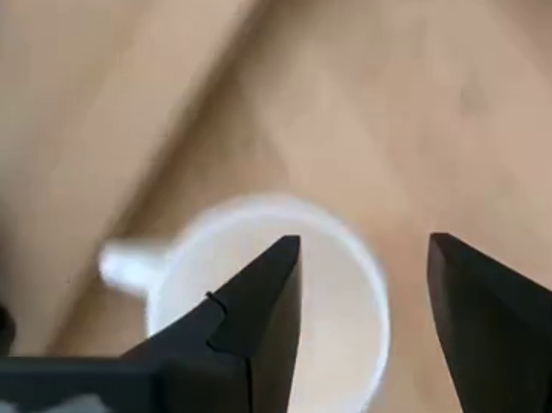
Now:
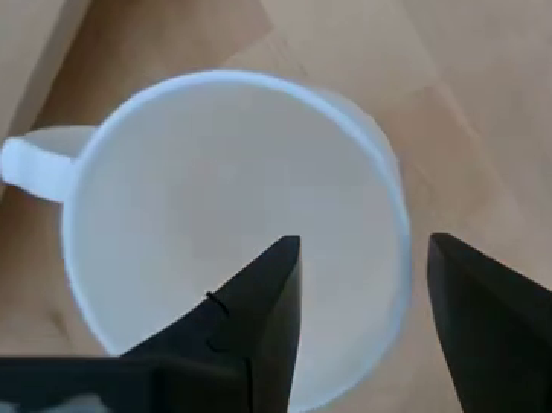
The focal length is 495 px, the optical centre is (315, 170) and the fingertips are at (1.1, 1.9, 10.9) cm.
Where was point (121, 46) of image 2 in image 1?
[177, 187]
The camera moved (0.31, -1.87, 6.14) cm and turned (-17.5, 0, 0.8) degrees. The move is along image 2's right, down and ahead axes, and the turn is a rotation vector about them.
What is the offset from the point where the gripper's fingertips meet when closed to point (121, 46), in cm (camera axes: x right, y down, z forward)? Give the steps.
In image 1: (177, 187)
Lens distortion: small
Corrected for the turn = (177, 187) rotated by (17.5, 0, -0.8) degrees = (171, 34)
Shift in x = 171 - 121 = 50 px
Pixels from centre = 171 - 315 = -144 px
Depth = (focal length · move right - pixels from centre · move ahead) / shift = (495 · 0.31 - (-144) · 6.14) / 50 = (153.45 - (-884.16)) / 50 = 1037.61 / 50 = 20.8 cm
Right of the camera = (x - centre x) · depth / focal length = (121 - 315) · 20.8 / 495 = -8.2 cm
Down from the camera = (y - centre y) · depth / focal length = (46 - 170) · 20.8 / 495 = -5.2 cm
Offset = (right, down, depth) - fingertips = (-8.2, -5.2, 20.8) - (1.1, 1.9, 10.9) = (-9.3, -7.1, 9.9) cm
Between the fingers? no
